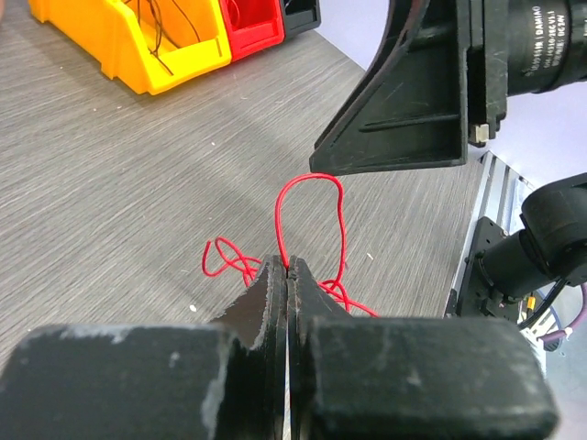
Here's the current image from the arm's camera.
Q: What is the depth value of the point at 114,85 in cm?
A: 34.1 cm
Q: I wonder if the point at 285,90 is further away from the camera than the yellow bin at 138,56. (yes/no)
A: Yes
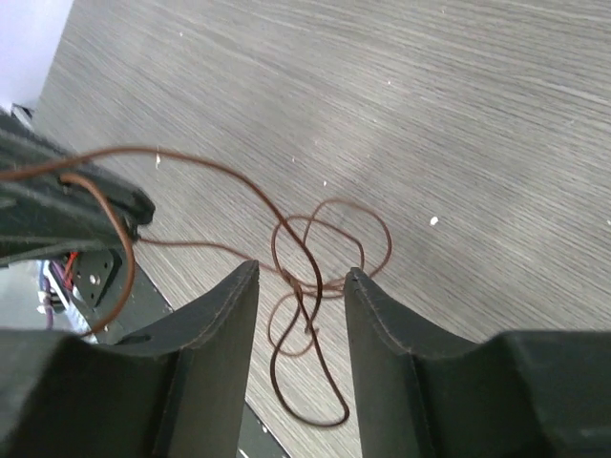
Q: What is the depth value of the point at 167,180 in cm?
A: 35.8 cm
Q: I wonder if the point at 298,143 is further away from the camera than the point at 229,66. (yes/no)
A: No
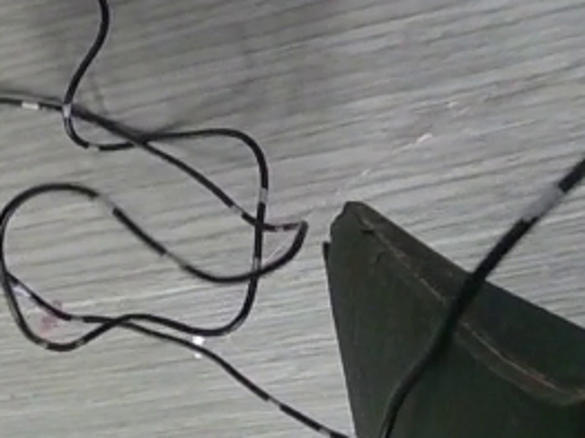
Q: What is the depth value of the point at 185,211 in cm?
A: 18.4 cm
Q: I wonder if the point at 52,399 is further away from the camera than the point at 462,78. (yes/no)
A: Yes
